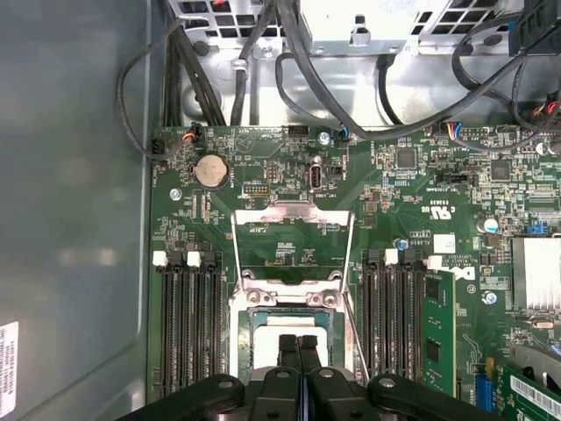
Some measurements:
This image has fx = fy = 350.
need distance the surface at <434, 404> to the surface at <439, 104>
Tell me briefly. Straight line: 20.0 cm.
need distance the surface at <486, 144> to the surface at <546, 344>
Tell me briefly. Straight line: 12.6 cm.
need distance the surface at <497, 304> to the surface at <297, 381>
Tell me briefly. Straight line: 16.4 cm.
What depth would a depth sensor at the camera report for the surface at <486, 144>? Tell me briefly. Close to 21.6 cm.
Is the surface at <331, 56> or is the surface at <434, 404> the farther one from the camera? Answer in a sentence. My answer is the surface at <331, 56>.
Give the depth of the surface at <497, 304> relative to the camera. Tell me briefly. Approximately 21.0 cm.
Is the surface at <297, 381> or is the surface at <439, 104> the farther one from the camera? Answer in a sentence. The surface at <439, 104> is deeper.
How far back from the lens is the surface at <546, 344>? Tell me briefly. Around 20.7 cm.
